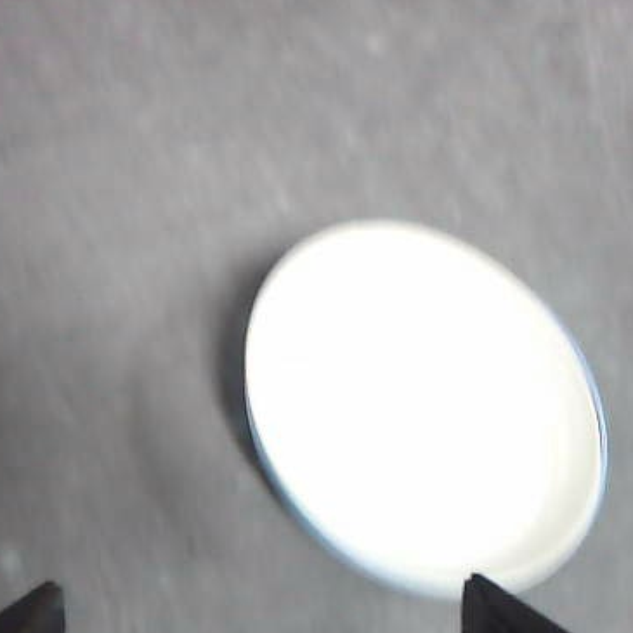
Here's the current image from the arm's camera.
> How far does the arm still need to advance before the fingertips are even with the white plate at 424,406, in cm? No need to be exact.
30 cm
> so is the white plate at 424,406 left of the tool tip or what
No
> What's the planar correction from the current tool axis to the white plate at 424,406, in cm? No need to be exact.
9 cm to the right; 8 cm down
